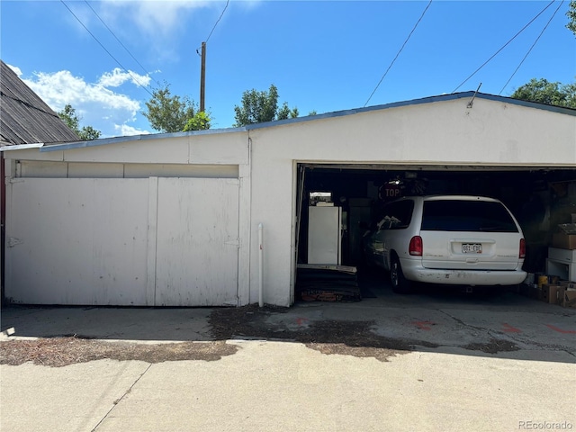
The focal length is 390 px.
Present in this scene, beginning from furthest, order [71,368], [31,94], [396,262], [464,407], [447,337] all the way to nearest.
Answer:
1. [31,94]
2. [396,262]
3. [447,337]
4. [71,368]
5. [464,407]

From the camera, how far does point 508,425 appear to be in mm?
3021

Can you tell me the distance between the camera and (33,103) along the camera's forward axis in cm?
1127

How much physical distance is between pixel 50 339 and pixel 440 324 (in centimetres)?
517

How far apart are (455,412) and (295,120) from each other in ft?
14.8

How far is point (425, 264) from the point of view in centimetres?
670

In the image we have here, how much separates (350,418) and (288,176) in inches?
156

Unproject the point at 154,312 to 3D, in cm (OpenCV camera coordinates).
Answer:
(-208, 150, 605)

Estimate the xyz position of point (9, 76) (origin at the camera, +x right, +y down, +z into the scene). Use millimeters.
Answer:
(-7954, -3970, 11117)

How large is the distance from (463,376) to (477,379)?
0.12 m

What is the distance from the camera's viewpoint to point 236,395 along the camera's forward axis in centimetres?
347

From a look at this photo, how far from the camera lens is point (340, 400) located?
3.39 m

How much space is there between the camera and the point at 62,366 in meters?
4.07

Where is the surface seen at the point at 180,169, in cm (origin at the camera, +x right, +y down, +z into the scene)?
(-178, -77, 645)

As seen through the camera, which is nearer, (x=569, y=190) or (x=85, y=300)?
(x=85, y=300)

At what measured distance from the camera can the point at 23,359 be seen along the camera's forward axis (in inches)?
167

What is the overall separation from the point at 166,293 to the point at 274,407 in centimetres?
361

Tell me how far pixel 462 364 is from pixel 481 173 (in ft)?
22.6

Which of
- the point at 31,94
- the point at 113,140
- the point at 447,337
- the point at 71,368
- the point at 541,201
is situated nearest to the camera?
the point at 71,368

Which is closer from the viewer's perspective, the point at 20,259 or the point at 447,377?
the point at 447,377

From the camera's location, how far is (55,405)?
3.29 metres

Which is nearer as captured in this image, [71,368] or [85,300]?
[71,368]

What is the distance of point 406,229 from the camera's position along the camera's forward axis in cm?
725
